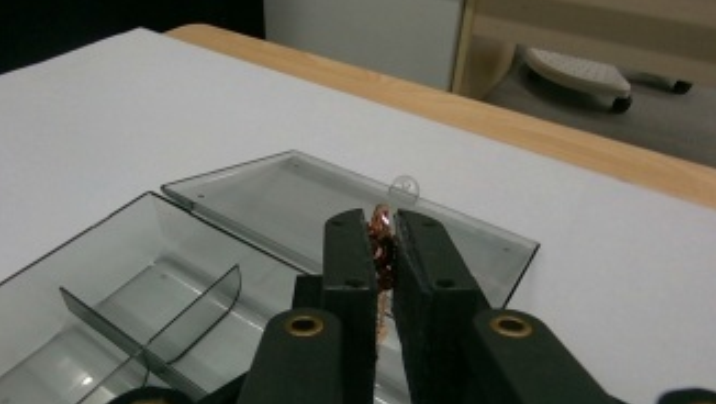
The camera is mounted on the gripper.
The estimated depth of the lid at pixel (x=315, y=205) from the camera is 12.1 inches.
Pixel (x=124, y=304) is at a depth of 9.4 inches.
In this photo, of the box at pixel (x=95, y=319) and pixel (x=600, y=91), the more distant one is pixel (x=600, y=91).
